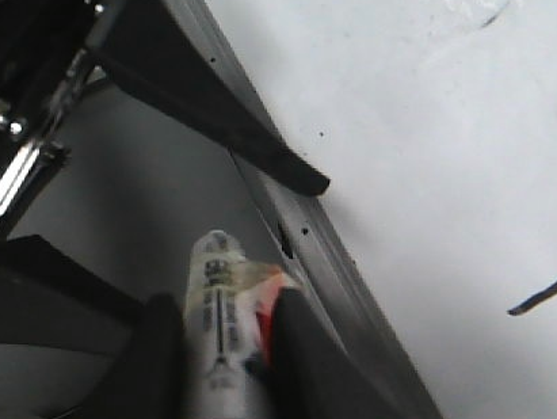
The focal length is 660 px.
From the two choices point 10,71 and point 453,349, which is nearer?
point 10,71

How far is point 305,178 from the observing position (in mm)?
205

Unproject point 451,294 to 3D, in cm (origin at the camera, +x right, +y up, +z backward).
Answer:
(5.8, -2.8, -23.1)

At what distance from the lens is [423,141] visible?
23.5 centimetres

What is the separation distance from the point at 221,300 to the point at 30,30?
0.292 ft

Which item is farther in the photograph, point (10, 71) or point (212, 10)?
point (212, 10)

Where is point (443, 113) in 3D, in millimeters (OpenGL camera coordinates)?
(56, 33, -230)

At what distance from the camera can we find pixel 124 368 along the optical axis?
87 mm

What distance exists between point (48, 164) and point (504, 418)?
6.41 inches

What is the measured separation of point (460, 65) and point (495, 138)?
0.091 feet

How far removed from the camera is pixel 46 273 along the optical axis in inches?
6.68

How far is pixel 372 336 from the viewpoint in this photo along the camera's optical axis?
0.817ft

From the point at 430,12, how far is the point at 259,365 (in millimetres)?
171

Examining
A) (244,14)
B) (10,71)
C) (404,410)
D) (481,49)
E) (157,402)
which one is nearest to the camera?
(157,402)

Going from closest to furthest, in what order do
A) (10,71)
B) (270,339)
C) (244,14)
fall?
(270,339), (10,71), (244,14)

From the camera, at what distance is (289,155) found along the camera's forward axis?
0.643 ft

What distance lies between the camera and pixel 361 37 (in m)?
0.251

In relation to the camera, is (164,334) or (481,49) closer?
(164,334)

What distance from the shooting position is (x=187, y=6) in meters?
0.316

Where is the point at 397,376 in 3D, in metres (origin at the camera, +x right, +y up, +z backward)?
(0.041, -0.058, -0.242)

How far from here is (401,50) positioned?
0.787ft

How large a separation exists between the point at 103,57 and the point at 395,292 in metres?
0.137
